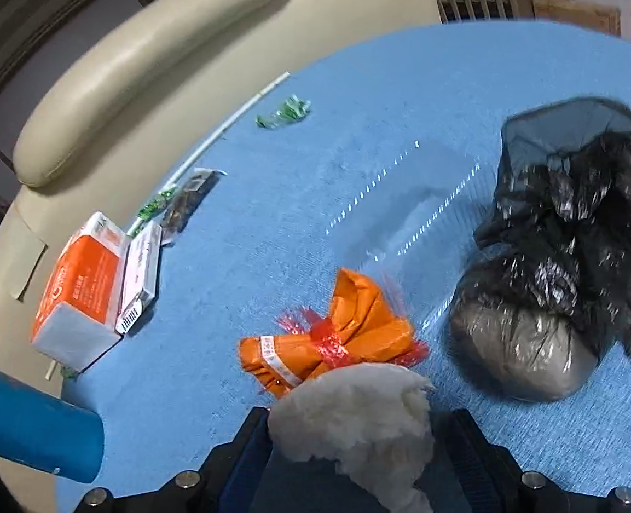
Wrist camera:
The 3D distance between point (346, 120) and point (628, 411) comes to 29.2 cm.
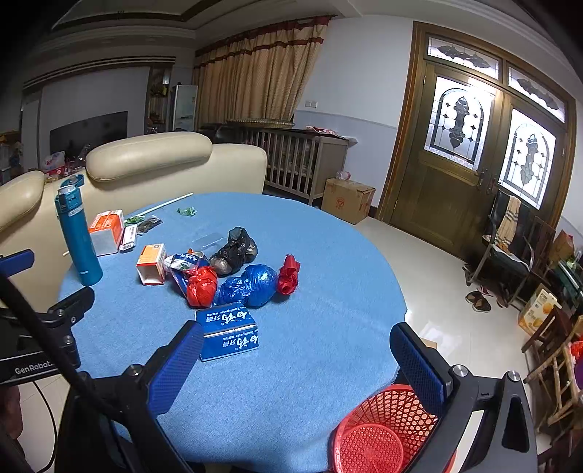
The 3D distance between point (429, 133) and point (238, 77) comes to 286.9 cm.
